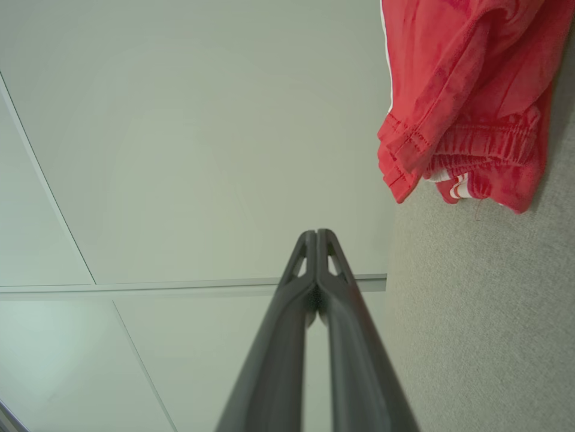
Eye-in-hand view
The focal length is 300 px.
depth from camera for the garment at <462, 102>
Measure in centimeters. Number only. 12.3
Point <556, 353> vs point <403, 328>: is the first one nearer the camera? yep
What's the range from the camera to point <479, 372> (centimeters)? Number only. 20.0
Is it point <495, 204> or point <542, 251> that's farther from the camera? point <495, 204>
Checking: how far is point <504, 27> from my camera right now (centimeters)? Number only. 10.4
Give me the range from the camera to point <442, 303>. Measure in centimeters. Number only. 24.1
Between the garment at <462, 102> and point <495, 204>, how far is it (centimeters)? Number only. 8.2
